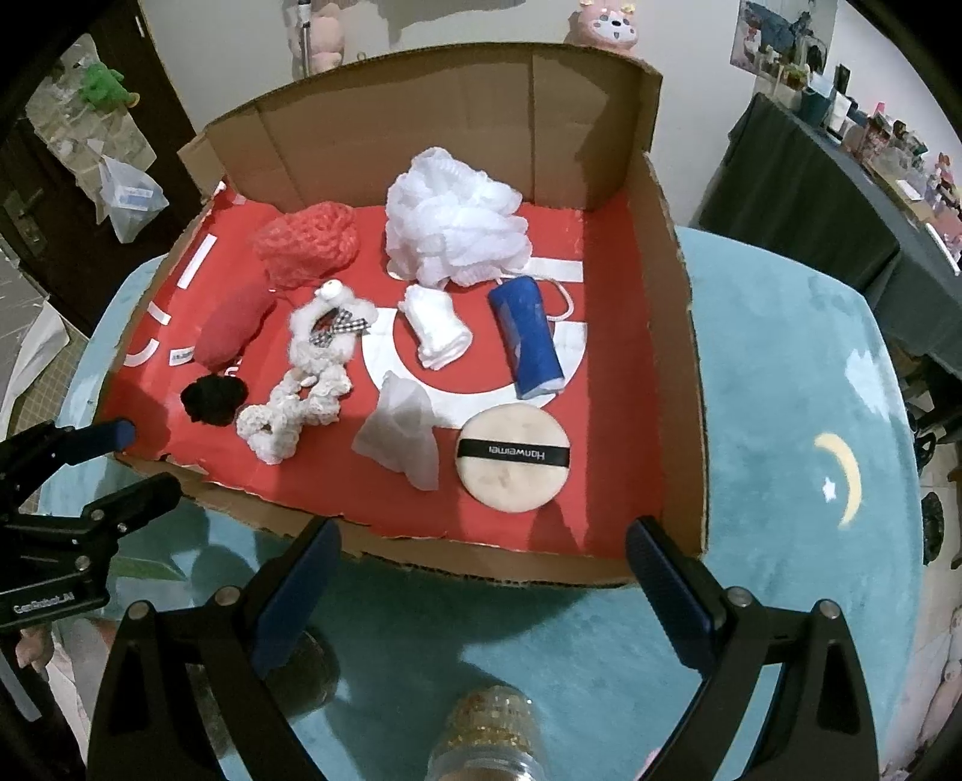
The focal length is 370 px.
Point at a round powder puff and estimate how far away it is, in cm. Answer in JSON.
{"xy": [526, 481], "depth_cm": 16.6}
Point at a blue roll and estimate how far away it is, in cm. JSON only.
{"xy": [516, 302], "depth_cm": 20.0}
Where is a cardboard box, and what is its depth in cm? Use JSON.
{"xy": [559, 123], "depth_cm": 18.5}
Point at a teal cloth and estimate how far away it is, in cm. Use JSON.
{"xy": [780, 329], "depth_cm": 20.4}
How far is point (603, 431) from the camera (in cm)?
17.8
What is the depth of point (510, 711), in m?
0.115
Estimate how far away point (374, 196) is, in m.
0.265
